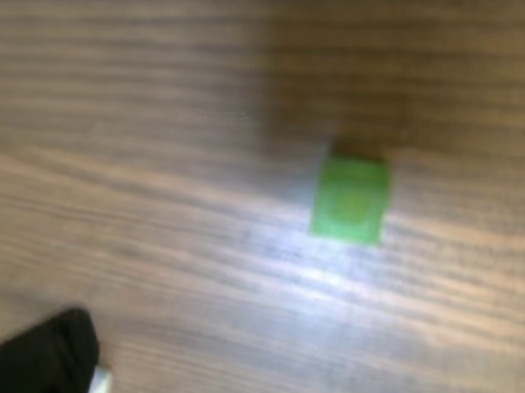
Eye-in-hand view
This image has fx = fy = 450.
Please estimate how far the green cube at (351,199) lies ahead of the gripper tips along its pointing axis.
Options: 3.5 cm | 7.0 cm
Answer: 7.0 cm
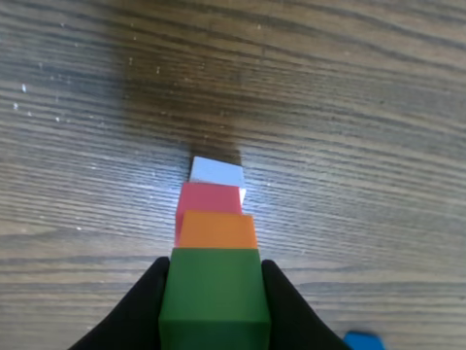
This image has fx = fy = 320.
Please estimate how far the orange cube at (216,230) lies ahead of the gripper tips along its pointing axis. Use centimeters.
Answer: 1.0 cm
